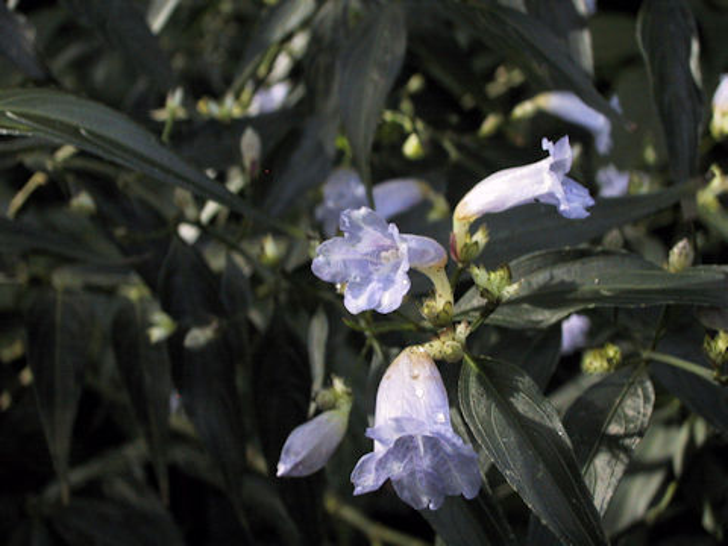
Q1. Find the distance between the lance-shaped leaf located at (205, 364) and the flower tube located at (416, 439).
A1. 7.6 cm

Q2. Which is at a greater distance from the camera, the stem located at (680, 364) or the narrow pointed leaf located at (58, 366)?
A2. The narrow pointed leaf

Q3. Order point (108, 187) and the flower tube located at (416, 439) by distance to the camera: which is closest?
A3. The flower tube located at (416, 439)

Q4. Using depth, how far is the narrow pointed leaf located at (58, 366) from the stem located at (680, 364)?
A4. 15.7 cm

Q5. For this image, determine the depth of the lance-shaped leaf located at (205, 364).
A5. 30.3 cm

